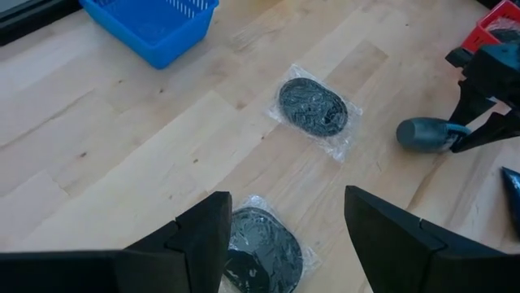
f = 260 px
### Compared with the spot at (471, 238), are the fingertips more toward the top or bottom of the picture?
top

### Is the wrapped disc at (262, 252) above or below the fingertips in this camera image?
below

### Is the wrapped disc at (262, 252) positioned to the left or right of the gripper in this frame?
left

